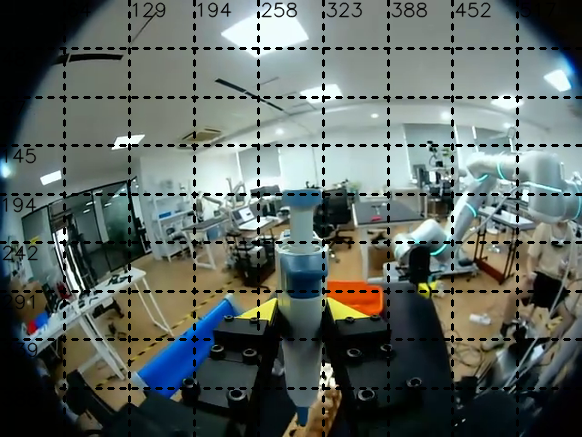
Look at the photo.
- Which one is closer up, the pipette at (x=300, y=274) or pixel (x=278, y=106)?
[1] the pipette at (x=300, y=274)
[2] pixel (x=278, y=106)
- [1] the pipette at (x=300, y=274)
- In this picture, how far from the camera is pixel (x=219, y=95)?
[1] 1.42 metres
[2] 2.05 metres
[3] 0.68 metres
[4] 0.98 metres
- [2] 2.05 metres
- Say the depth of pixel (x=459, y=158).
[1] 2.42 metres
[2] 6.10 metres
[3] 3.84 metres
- [3] 3.84 metres
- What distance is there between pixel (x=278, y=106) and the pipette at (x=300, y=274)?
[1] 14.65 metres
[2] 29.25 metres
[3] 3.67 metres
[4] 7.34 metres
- [3] 3.67 metres
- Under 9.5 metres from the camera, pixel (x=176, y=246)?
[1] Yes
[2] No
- [1] Yes
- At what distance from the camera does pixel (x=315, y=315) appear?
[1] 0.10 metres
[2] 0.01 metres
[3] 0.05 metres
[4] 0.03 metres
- [1] 0.10 metres
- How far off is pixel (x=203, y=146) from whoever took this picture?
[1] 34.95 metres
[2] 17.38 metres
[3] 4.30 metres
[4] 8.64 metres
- [3] 4.30 metres
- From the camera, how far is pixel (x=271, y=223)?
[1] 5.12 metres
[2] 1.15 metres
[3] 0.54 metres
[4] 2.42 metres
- [4] 2.42 metres
